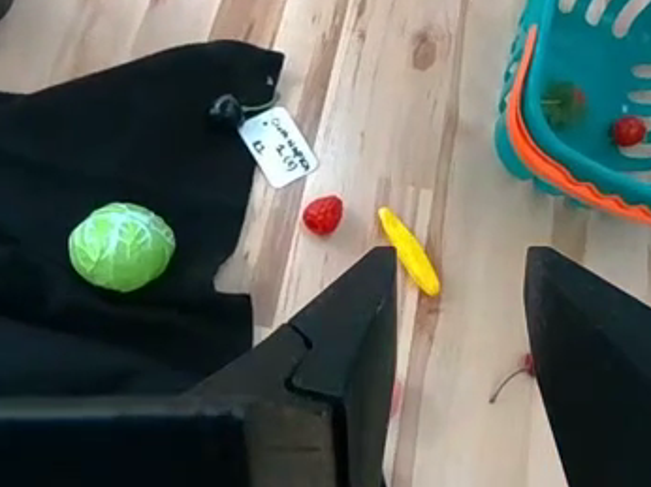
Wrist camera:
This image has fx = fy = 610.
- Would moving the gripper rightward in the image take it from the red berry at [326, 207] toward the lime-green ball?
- No.
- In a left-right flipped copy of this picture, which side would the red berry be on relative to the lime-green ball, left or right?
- Left.
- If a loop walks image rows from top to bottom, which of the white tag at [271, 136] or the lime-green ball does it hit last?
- The lime-green ball.
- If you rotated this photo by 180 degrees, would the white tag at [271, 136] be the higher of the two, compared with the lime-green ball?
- No.
